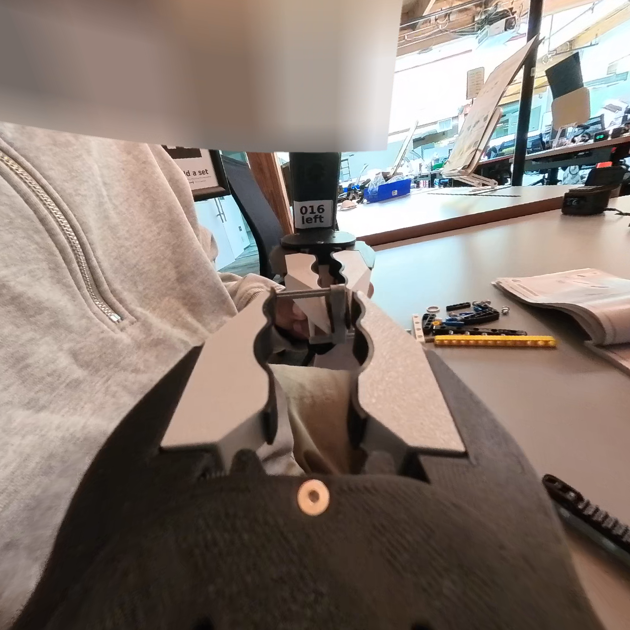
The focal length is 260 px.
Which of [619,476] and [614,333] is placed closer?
[619,476]

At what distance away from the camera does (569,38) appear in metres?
4.497

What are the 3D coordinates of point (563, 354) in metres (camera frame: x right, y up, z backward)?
(0.223, -0.036, -0.237)

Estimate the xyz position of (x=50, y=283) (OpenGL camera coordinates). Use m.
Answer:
(-0.143, 0.017, -0.143)

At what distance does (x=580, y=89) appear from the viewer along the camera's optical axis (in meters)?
1.914

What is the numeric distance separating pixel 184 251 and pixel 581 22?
777.1 centimetres

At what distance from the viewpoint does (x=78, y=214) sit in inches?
6.70

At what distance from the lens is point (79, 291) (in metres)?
0.161

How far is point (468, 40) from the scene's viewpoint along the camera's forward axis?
190.47 inches

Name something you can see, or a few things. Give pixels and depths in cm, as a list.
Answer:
- booklet [579,306]: 23.9 cm

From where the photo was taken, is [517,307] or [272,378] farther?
[517,307]

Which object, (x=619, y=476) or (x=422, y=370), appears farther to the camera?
(x=619, y=476)

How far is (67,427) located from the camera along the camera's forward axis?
0.420 ft

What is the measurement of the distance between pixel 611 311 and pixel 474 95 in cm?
498.6

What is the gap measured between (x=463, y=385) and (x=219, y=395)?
2.81 inches

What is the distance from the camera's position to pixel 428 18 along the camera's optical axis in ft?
14.782

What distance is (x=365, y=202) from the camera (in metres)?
2.152

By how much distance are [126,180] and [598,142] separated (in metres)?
2.848
